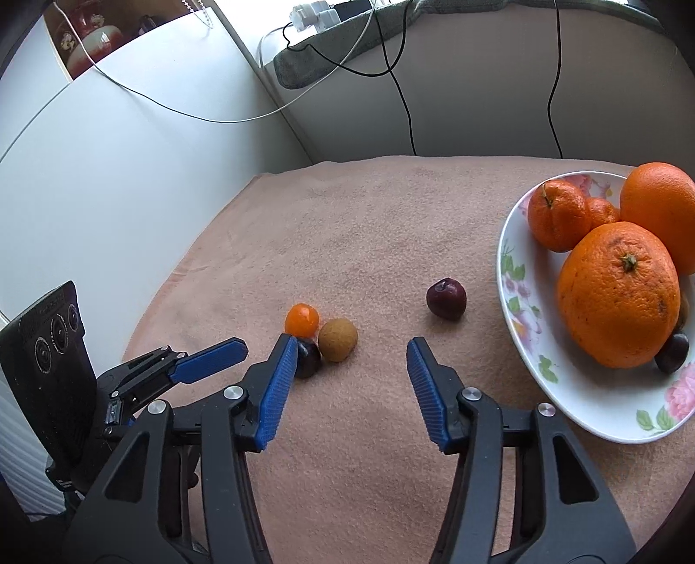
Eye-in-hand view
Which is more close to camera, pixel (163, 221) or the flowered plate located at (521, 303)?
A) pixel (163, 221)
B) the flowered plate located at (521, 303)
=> B
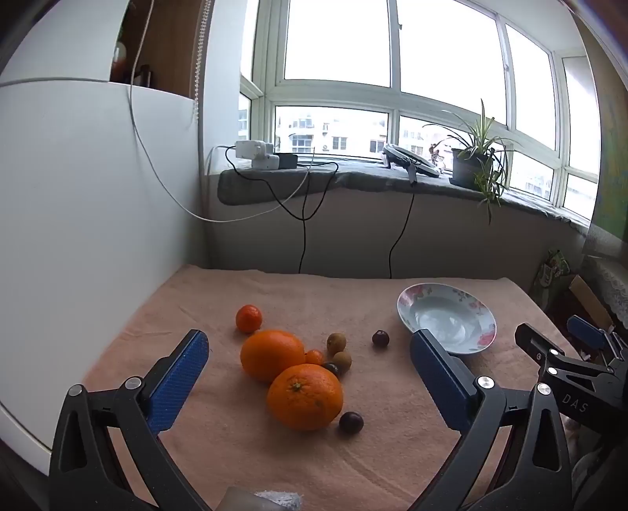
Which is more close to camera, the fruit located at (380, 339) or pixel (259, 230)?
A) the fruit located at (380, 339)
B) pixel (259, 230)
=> A
